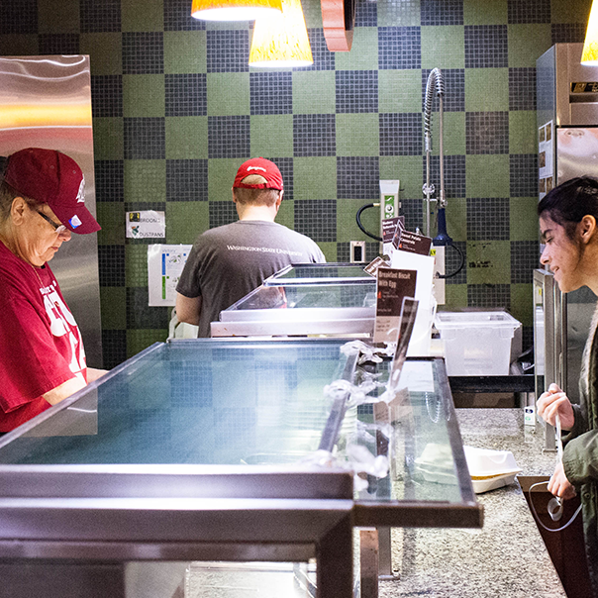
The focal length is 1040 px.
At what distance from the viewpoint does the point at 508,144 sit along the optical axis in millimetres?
5545

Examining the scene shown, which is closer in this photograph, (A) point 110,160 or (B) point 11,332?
(B) point 11,332

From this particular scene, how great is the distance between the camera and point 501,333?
193 inches

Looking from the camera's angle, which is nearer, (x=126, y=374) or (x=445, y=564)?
(x=126, y=374)

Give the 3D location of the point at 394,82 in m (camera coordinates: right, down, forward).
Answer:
(0.51, -1.16, 5.52)

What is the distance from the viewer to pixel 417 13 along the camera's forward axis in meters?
5.47

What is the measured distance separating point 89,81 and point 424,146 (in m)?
1.78

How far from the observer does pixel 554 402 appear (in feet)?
7.91

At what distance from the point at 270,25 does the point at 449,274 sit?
3.12m

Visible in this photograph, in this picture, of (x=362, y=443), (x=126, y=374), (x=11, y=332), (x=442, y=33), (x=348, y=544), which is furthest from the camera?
(x=442, y=33)

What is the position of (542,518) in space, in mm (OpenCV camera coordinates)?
(732, 659, 3155)

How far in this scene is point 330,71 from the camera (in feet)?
18.2

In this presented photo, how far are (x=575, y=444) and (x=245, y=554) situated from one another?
50.4 inches

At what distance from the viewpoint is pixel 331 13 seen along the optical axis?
2045 mm

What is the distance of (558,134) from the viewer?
4.85 m

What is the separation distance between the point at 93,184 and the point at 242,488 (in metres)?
4.17

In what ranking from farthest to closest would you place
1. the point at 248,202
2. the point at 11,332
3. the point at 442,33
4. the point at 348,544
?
1. the point at 442,33
2. the point at 248,202
3. the point at 11,332
4. the point at 348,544

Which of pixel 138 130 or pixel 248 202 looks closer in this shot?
pixel 248 202

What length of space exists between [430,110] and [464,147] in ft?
0.92

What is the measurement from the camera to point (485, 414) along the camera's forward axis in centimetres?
381

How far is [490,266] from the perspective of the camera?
18.4 feet

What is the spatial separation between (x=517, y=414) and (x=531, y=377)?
4.11ft

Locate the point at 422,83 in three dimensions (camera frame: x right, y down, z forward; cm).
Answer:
(66, -116, 551)
